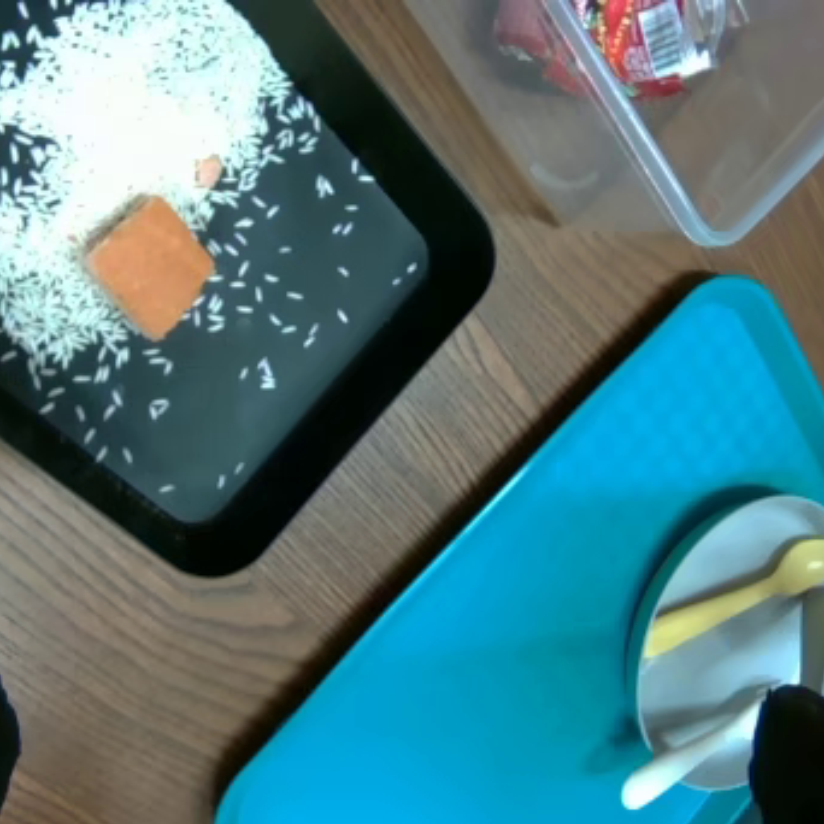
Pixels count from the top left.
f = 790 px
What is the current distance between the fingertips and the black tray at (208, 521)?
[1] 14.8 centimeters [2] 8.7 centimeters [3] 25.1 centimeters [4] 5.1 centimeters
3

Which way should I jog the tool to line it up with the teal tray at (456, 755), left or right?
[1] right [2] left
1

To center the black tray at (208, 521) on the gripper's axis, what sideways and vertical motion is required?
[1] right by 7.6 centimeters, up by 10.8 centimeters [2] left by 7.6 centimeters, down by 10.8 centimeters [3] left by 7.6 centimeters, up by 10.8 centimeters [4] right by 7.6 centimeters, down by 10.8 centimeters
2

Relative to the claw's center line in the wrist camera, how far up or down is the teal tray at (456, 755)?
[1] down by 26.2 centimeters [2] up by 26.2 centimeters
1

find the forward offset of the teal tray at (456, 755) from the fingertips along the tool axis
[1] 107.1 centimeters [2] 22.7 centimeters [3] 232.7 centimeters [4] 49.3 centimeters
2

